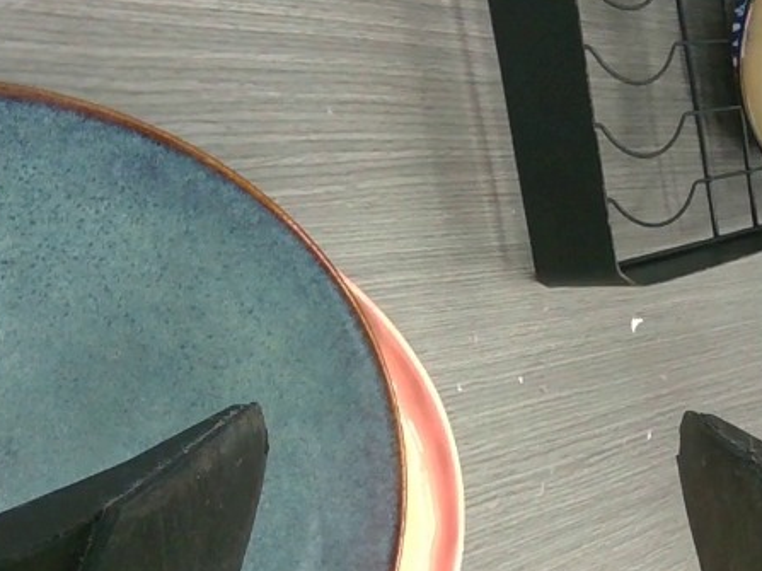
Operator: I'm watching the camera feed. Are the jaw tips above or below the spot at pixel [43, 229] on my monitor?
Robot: below
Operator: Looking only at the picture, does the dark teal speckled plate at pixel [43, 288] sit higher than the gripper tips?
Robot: yes
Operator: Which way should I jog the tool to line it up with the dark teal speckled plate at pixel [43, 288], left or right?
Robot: left
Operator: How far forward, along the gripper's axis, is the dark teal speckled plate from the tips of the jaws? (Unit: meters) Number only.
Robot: 0.048
